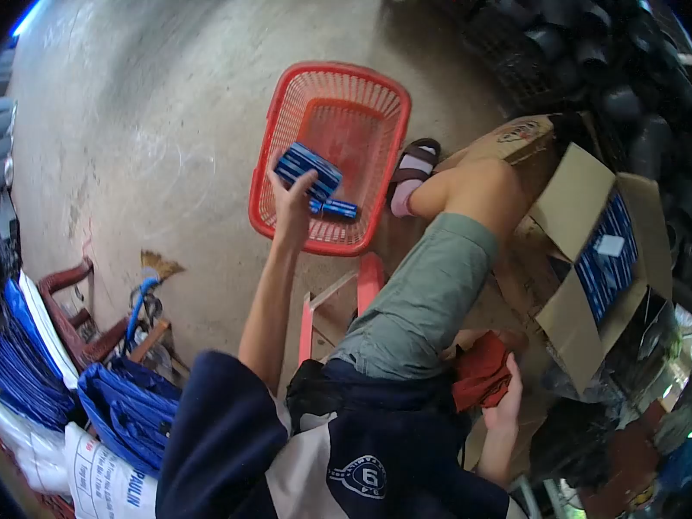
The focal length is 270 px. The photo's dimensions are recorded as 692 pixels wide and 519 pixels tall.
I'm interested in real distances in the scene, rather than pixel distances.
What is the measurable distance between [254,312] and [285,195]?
0.181 metres

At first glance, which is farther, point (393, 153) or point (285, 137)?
point (285, 137)

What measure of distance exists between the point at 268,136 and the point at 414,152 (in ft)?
1.433

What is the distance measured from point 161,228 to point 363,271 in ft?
2.698

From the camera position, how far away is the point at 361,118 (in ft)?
2.400

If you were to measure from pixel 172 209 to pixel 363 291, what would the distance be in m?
0.781

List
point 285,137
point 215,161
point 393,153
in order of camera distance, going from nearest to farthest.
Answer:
point 393,153 → point 285,137 → point 215,161

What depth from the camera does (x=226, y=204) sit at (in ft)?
2.778

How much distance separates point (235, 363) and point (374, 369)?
19.2cm

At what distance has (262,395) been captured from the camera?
0.909 feet

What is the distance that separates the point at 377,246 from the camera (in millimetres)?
875

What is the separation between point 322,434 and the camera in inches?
8.85

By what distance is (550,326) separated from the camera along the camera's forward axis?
0.325m

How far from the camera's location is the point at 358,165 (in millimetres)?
783

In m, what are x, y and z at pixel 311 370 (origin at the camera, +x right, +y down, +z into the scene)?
(-0.064, 0.203, 0.454)

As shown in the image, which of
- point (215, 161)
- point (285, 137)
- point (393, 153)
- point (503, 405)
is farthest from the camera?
point (215, 161)

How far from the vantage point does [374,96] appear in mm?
873

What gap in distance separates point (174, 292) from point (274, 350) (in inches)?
34.83

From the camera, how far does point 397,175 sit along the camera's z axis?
0.769m

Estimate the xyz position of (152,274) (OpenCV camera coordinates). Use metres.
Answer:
(-0.832, 0.059, 0.919)

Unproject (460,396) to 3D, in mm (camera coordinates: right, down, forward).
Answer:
(193, 229, 374)
